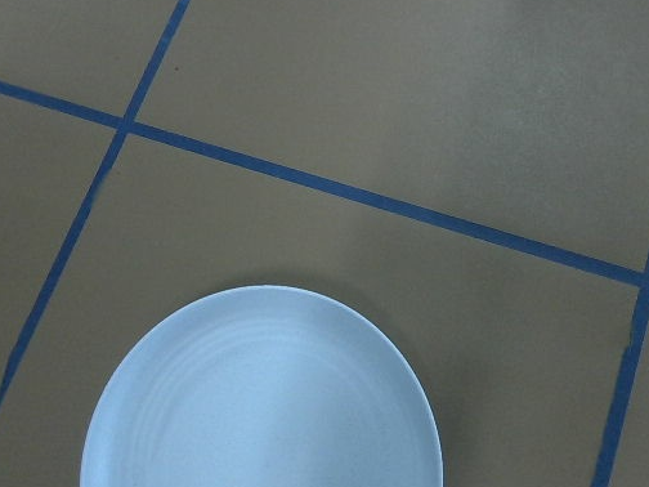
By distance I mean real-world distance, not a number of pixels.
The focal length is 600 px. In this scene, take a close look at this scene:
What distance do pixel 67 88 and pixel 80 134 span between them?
45 millimetres

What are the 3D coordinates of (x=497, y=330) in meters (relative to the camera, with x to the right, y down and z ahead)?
(0.116, 0.058, 0.396)

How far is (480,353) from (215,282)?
0.19m

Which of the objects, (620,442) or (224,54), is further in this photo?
(224,54)

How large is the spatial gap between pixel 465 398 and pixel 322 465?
0.338 ft

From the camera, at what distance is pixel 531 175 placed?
41.3cm

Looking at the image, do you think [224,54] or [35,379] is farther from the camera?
[224,54]

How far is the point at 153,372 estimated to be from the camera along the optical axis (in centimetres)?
41.2

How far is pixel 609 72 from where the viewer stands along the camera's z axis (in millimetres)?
420

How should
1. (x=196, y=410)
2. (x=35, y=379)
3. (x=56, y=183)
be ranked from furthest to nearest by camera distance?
(x=56, y=183) > (x=35, y=379) > (x=196, y=410)

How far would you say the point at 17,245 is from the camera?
467 millimetres

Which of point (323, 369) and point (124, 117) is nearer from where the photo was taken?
point (323, 369)

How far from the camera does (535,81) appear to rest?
42.8cm

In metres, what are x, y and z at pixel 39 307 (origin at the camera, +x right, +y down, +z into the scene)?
(-0.209, 0.047, 0.453)

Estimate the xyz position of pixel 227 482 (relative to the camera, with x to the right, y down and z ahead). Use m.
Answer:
(-0.063, 0.156, 0.400)

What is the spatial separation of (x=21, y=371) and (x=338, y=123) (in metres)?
0.29

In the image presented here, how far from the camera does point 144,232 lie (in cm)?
45.3

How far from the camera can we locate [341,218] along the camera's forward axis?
1.413 feet

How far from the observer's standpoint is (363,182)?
433mm

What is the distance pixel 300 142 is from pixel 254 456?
22.4 cm

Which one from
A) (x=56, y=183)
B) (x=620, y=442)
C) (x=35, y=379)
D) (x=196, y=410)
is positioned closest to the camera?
(x=620, y=442)

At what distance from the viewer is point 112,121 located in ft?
1.57

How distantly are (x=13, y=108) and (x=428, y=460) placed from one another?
41.9 centimetres
